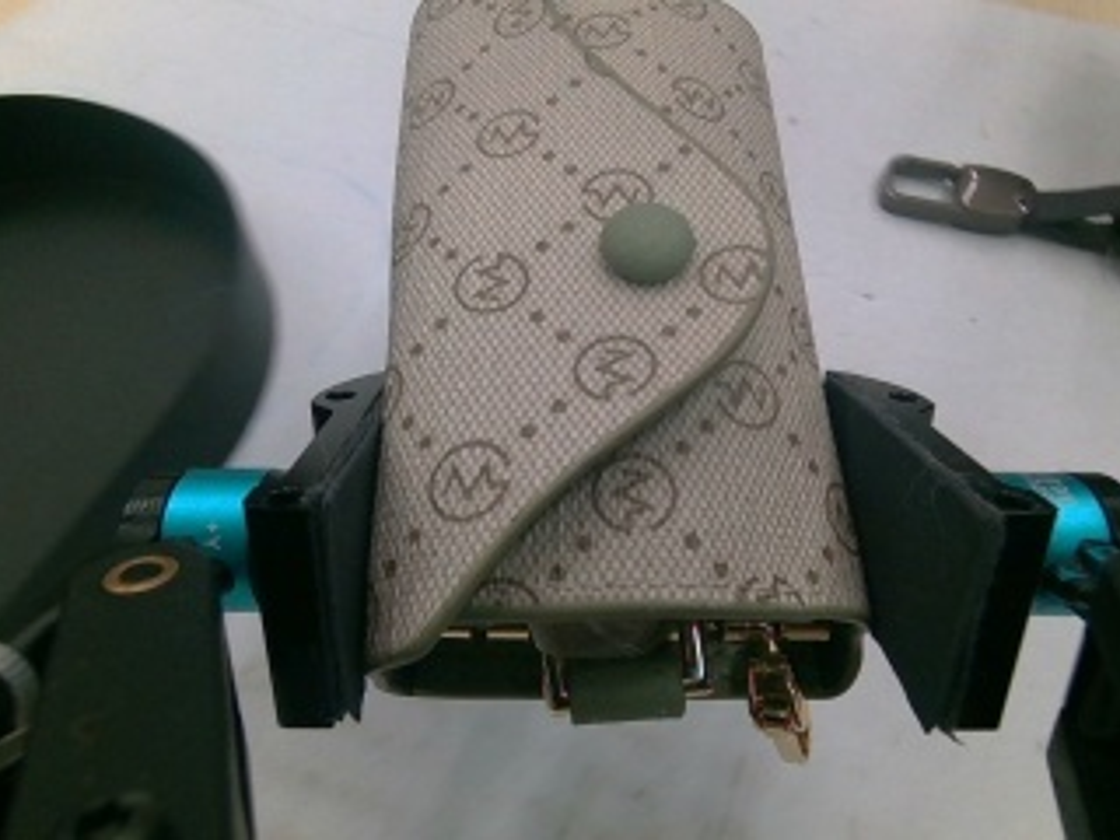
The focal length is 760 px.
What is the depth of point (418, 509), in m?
0.08
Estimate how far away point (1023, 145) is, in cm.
24.5
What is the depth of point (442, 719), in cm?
15.2
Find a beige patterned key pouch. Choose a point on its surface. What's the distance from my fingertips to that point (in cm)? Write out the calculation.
Where the fingertips would meet: pixel (615, 463), depth ≈ 11.2 cm
Beige patterned key pouch: pixel (610, 502), depth ≈ 7.4 cm
Forward = object depth − fingertip depth = 7.4 − 11.2 = -3.8 cm
Right of the fingertips ≈ -0.4 cm
Down from the fingertips ≈ 0.2 cm
Straight-line distance = √(forward² + right² + down²) = √((-3.8)² + (-0.4)² + 0.2²) = 3.8 cm
